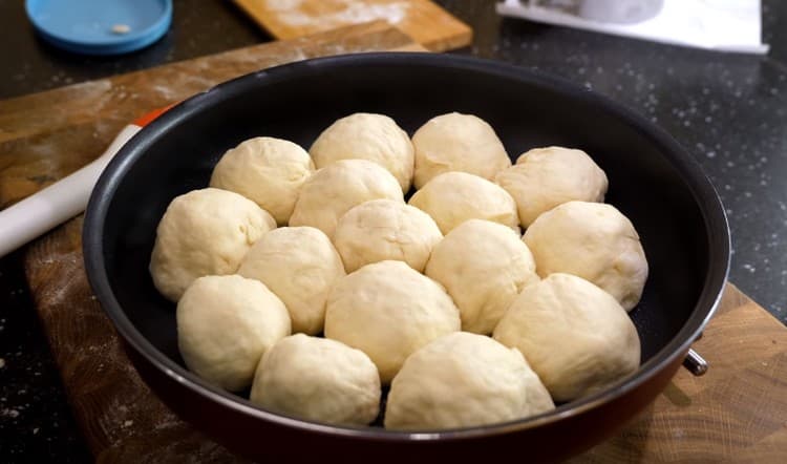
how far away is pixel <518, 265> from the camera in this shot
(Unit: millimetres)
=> The depth is 531 millimetres.
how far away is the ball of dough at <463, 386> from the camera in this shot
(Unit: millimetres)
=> The depth is 459 millimetres.
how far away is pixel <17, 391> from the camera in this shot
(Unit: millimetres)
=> The depth is 588 millimetres.
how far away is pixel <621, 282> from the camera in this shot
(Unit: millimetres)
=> The depth is 541 millimetres.
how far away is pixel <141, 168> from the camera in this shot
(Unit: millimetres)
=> The depth is 566 millimetres.
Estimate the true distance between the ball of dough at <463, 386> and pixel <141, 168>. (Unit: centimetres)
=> roughly 20.2 centimetres
